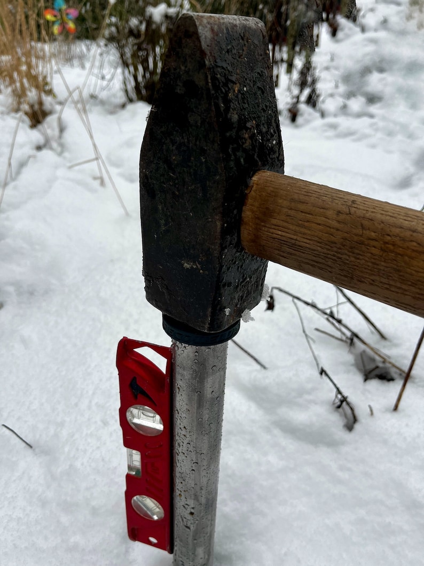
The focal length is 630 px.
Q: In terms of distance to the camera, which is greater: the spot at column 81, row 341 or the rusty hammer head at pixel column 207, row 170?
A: spot at column 81, row 341
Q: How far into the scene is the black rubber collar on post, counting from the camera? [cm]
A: 42.8
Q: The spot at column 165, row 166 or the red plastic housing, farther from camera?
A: red plastic housing
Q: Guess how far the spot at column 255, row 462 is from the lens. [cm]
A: 63.5
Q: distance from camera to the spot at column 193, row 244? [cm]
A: 39.7
